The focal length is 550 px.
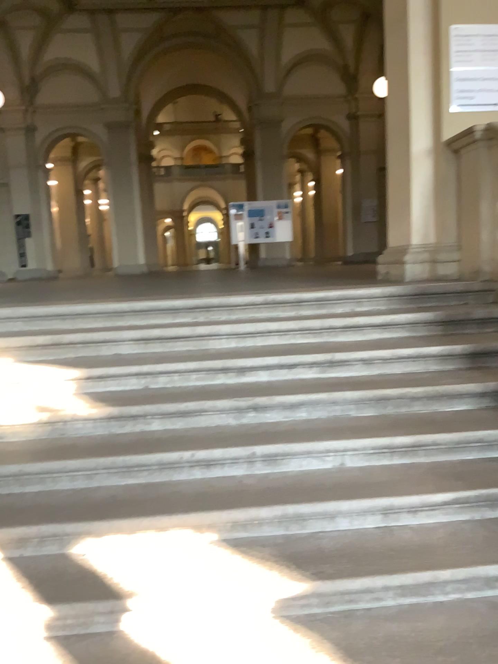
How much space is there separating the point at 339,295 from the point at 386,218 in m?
1.55

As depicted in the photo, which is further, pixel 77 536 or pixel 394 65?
pixel 394 65

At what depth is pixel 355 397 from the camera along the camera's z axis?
2861mm

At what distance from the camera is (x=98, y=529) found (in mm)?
2219

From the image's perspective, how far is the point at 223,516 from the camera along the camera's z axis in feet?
7.32

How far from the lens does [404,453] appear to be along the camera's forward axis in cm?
253

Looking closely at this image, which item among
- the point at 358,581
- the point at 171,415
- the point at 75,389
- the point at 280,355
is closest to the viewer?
the point at 358,581

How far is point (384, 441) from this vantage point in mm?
2605

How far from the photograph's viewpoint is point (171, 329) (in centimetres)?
344

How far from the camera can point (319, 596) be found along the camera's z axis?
6.49 ft

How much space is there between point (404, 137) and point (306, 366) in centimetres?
234

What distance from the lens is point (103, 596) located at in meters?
1.90

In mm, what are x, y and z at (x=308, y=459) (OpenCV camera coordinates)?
(275, 609, 2510)

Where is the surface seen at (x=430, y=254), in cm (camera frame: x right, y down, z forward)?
(140, -54, 425)

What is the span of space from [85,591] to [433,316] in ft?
7.91

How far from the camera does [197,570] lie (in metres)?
2.02

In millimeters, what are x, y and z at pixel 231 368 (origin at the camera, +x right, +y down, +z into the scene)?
(-95, 243, 3082)

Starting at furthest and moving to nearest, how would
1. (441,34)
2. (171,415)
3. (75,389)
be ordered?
(441,34), (75,389), (171,415)

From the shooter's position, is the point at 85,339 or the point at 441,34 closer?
the point at 85,339

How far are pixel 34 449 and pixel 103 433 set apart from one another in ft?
1.06

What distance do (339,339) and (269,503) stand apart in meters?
1.31

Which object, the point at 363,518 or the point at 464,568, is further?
the point at 363,518

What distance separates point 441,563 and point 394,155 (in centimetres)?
341
